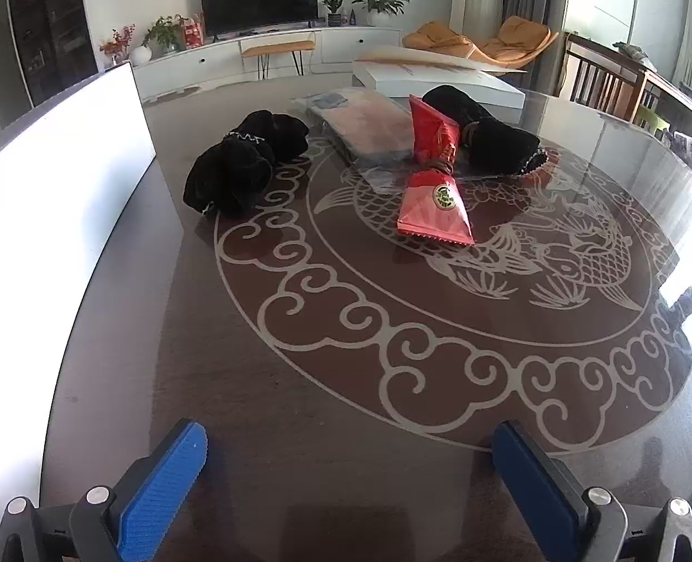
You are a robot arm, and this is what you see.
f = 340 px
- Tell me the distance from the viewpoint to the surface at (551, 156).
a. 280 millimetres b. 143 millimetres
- a. 280 millimetres
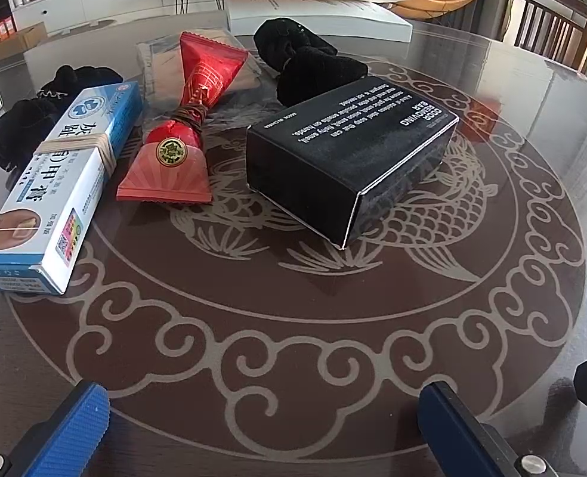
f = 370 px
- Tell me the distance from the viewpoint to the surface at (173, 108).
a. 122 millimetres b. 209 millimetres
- b. 209 millimetres
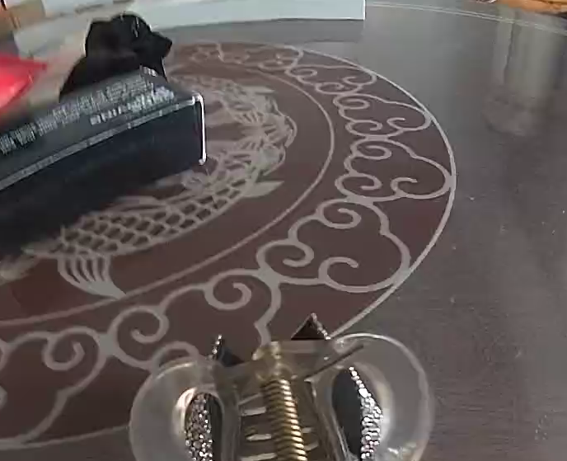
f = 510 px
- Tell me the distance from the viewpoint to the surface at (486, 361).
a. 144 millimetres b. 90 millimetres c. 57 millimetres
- a. 144 millimetres
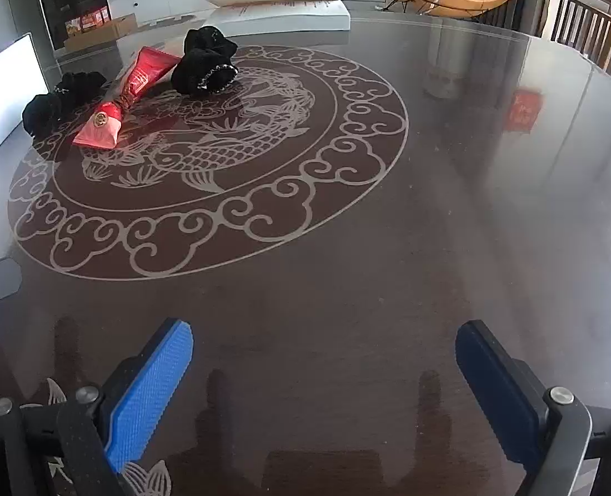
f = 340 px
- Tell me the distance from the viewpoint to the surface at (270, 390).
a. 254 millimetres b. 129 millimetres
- b. 129 millimetres
